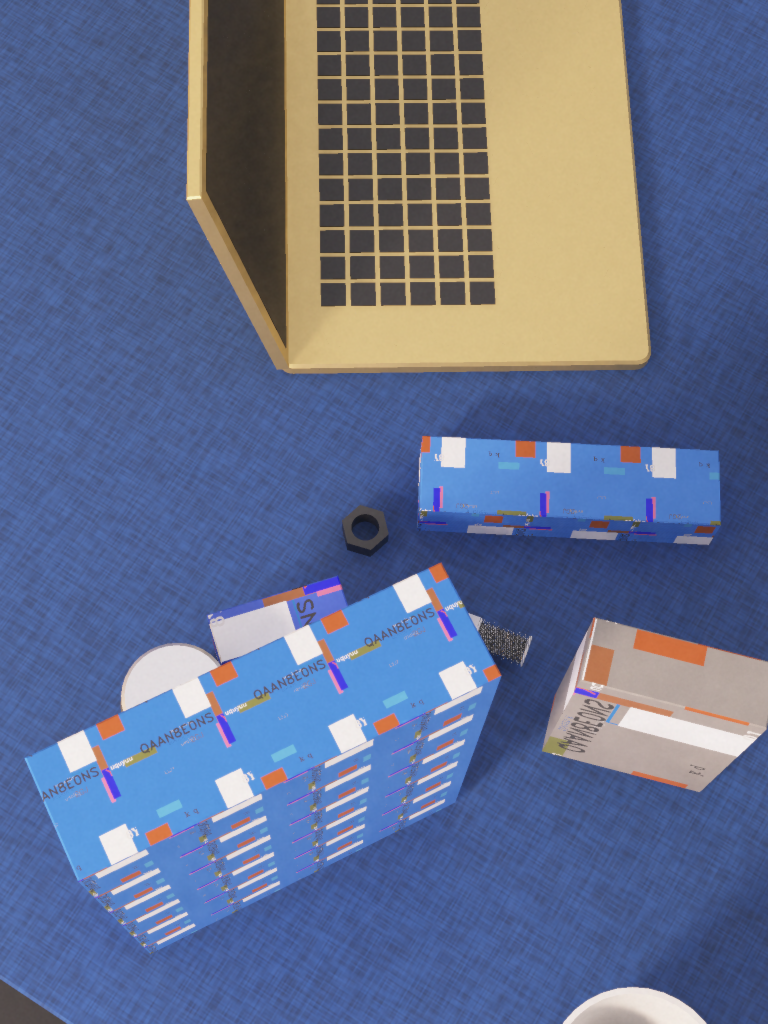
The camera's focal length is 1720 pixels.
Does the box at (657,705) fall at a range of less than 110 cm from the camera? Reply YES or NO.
YES
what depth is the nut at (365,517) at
about 105.1 cm
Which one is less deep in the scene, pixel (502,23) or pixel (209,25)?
pixel (209,25)
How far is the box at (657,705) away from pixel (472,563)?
about 21.7 cm
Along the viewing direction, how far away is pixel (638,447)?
about 104.0 cm
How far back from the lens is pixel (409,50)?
about 116.0 cm
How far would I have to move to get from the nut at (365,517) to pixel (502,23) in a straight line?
about 36.7 cm
